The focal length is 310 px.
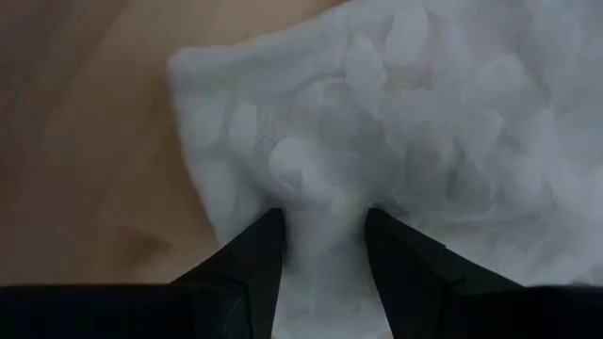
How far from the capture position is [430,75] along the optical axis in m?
0.10

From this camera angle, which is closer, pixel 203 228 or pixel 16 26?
pixel 16 26

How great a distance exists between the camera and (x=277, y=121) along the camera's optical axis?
10.1cm

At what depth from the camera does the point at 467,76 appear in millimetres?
106

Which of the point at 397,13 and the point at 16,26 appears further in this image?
the point at 397,13

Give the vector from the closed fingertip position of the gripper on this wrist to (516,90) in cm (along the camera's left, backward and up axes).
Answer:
(-6.7, 0.0, 4.9)

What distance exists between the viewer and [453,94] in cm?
10.5

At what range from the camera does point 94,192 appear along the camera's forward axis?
0.09 m

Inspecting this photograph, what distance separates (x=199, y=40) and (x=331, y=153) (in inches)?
2.23

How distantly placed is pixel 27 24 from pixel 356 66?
9.2 centimetres

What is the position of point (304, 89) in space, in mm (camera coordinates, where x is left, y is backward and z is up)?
(0, -99, 27)

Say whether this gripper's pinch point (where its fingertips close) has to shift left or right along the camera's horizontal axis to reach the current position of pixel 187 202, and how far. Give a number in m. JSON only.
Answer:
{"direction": "left", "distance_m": 0.051}

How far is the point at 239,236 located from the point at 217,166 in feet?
0.10

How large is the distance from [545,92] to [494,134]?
0.087ft

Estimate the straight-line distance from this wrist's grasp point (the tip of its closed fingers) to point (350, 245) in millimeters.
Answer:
10

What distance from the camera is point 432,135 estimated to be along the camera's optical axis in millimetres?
104

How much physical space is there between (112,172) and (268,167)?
0.160 ft

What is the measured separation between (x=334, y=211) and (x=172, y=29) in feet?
0.26

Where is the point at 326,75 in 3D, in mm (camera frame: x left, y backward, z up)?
(-7, -99, 32)

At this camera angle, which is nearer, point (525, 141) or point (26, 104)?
point (26, 104)

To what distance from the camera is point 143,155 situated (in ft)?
0.32

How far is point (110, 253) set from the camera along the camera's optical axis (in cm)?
10.0

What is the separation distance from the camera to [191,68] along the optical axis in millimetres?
93

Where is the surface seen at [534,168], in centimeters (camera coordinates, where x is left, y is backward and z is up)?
(-8.7, -11.3, 0.2)
